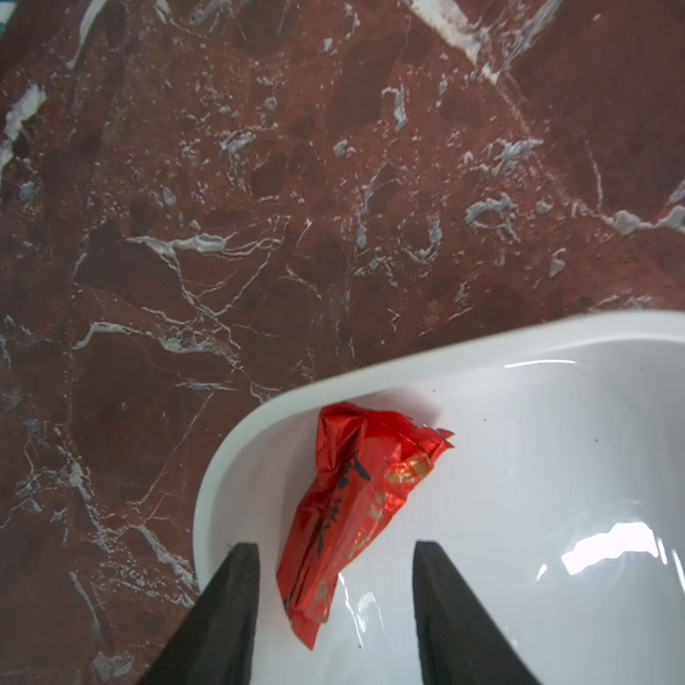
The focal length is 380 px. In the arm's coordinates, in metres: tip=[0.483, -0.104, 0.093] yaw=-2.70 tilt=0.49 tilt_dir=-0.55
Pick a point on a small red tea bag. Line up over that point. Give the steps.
Small red tea bag: pixel (378, 452)
Spot straight below the gripper: (360, 500)
Error right in the picture ≈ 0.005 m
Error up in the picture ≈ 0.012 m
Picture right, in the arm's axes = (cos(yaw), sin(yaw)) = (cos(-2.70), sin(-2.70)) = (-0.904, -0.427)
Picture up, in the arm's axes = (-sin(yaw), cos(yaw)) = (0.427, -0.904)
Move = error right × picture right + error up × picture up = 0.005 × (-0.904, -0.427) + 0.012 × (0.427, -0.904) = (0.001, -0.013) m
Goal = tip + move = (0.483, -0.104) + (0.001, -0.013) = (0.484, -0.117) m
Length of the move = √(0.001² + (-0.013)²) = 0.013 m
Already lined up (within 0.02 m)? 0.013 < 0.02, so yes
